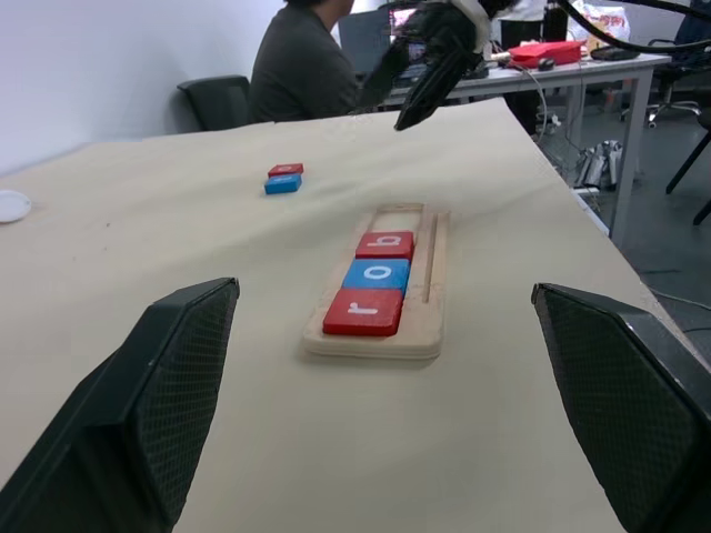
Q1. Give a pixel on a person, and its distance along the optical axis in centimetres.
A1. (307, 66), 89 cm

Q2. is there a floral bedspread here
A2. no

